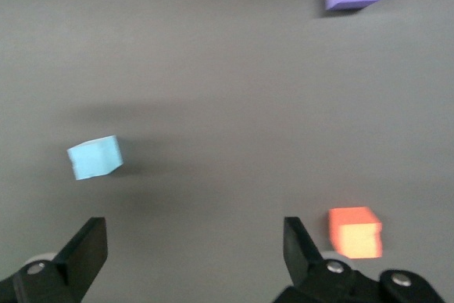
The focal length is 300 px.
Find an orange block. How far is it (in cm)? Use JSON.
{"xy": [355, 227], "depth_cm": 49.8}
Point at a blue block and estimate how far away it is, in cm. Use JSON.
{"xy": [94, 158], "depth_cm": 51.4}
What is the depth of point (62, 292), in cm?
8.8
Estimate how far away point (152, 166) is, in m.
0.585
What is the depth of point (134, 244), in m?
0.618
